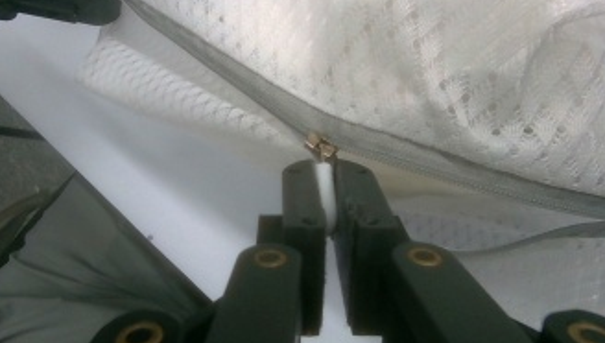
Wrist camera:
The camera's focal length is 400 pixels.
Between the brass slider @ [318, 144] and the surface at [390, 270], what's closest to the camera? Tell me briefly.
The surface at [390, 270] is closest.
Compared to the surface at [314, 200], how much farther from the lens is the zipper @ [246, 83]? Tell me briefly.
Something like 21 mm.
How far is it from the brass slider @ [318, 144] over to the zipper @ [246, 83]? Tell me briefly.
Roughly 25 mm in a straight line.
